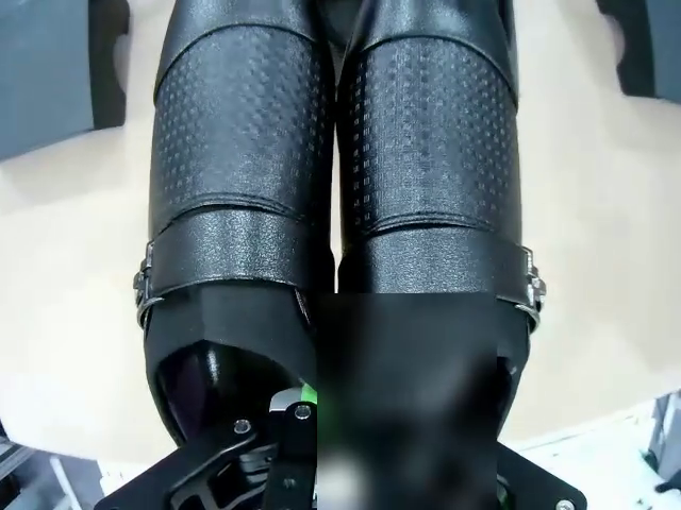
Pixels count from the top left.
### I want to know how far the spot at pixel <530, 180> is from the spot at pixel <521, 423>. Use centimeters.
28.1 cm

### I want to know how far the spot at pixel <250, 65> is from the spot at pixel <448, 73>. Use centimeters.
6.5 cm

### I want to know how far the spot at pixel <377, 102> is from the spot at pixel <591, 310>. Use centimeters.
40.6 cm

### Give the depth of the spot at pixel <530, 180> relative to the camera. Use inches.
14.7 in

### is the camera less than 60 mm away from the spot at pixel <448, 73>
no

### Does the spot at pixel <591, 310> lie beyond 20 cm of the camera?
yes

